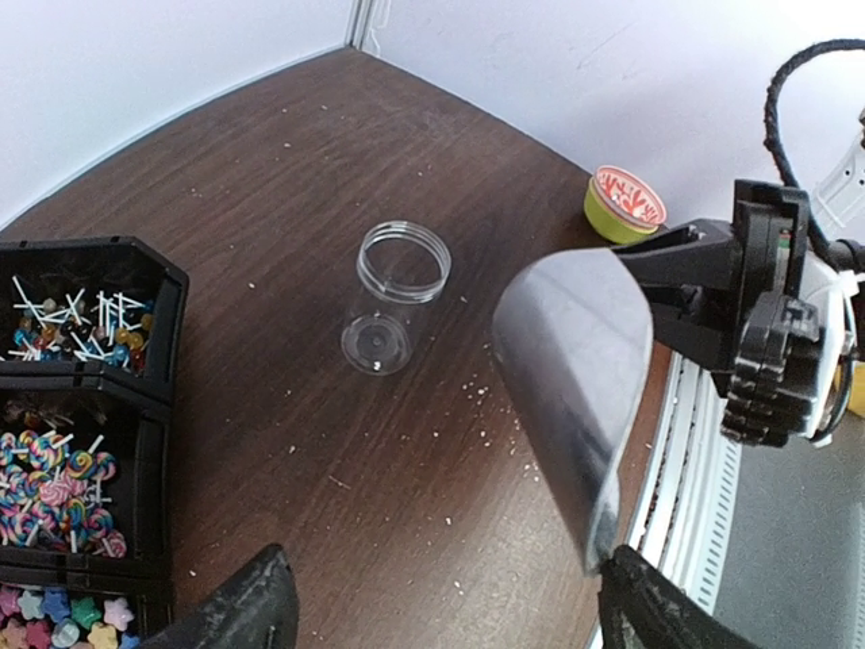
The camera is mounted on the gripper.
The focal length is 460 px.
If the robot picked up the shiny metal scoop at (572, 321), it would carry it to the black tray at (125, 264) by moving it to the left in the frame.
versus the black tray at (125, 264), the shiny metal scoop at (572, 321) in camera depth: closer
